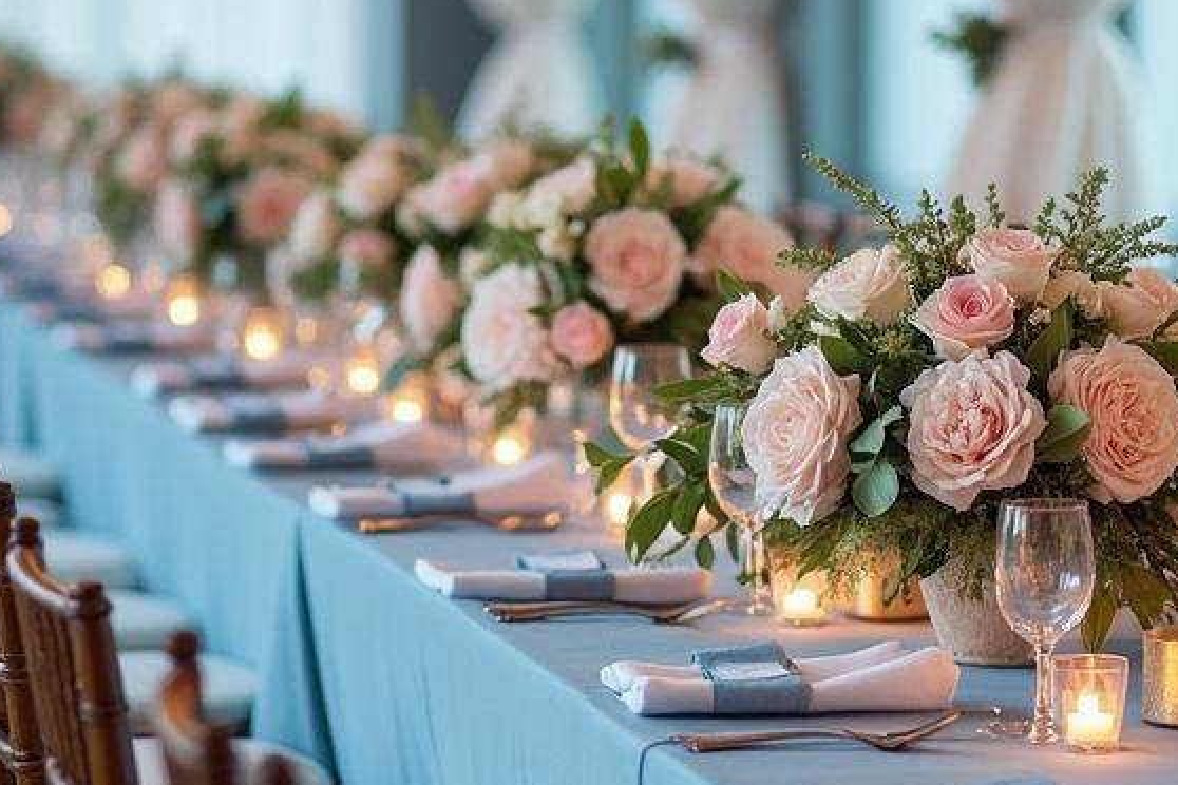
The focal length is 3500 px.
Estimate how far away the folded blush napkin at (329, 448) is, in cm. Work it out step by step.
Edge pixels: (224, 448), (462, 448)
Actual size ≈ 35.4 cm
Size in pixels = 462 − 224 = 238 px
Depth = focal length × actual size / size in pixels = 3500 × 35.4 / 238 = 520.6 cm
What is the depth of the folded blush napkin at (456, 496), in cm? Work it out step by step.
Edge pixels: (309, 508), (569, 473)
Actual size ≈ 34.6 cm
Size in pixels = √((569 − 309)² + (508 − 473)²) = 262 px
Depth = focal length × actual size / size in pixels = 3500 × 34.6 / 262 = 462.2 cm
